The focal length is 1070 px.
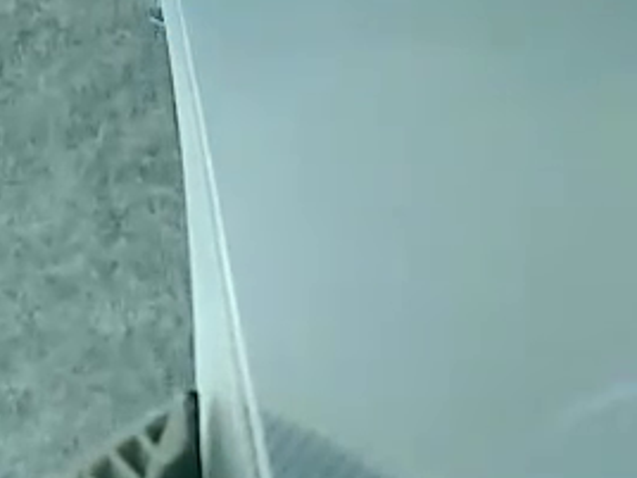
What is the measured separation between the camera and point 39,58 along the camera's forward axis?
230mm

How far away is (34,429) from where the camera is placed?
8.64 inches

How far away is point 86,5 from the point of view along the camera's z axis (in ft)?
0.761

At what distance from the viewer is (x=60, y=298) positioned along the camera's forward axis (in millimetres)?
224

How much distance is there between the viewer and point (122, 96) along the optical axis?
0.230m

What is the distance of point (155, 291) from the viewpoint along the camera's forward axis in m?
0.224

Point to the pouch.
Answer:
[574,189]

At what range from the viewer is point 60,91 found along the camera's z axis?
23.0 centimetres
